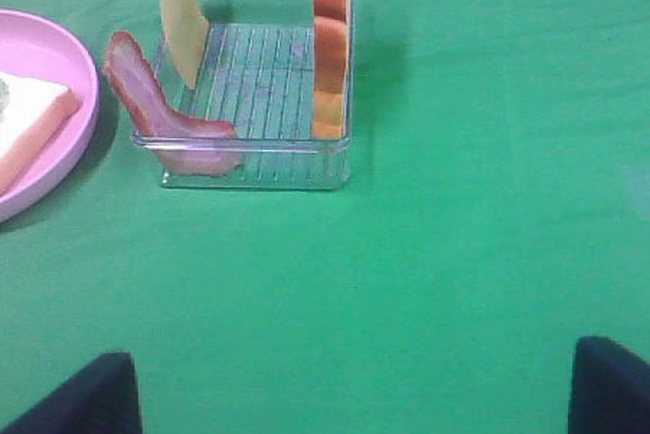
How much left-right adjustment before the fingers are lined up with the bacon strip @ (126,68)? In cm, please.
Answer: Roughly 12.3 centimeters left.
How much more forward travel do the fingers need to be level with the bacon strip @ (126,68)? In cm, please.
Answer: I'd say 33.2 centimeters.
